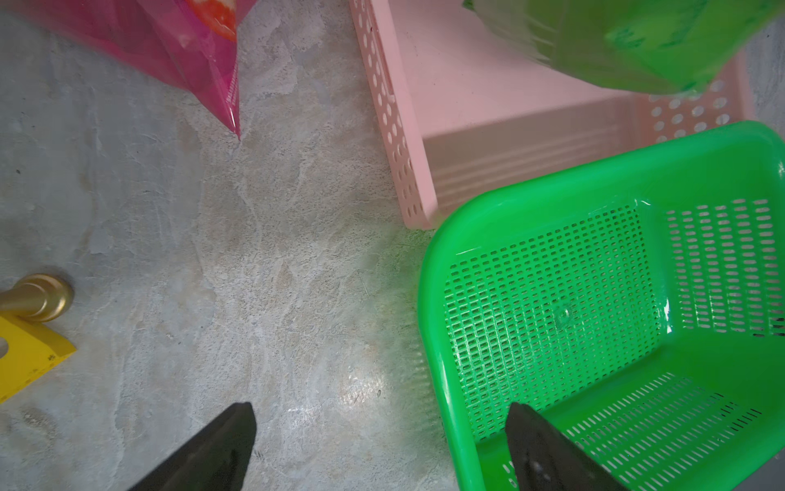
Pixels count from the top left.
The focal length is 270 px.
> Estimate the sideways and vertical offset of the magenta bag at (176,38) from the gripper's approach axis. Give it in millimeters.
To line the gripper up with the magenta bag at (176,38) in its own frame, it should move 102 millimeters left and 116 millimeters up.
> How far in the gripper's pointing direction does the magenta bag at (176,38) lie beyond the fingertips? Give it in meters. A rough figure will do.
0.10 meters in the pointing direction.
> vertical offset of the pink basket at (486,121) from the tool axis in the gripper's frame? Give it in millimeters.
For the arm to point straight at the pink basket at (486,121), its up/down shift in gripper coordinates is 75 millimeters up.
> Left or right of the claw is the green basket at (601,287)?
Right.
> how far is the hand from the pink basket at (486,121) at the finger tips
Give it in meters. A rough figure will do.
I estimate 0.27 meters.
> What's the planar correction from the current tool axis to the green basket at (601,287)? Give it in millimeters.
To center the green basket at (601,287) on the tool axis, the gripper moves 240 millimeters right and 79 millimeters down.
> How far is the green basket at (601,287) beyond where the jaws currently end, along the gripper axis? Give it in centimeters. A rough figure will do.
Approx. 19 centimeters.
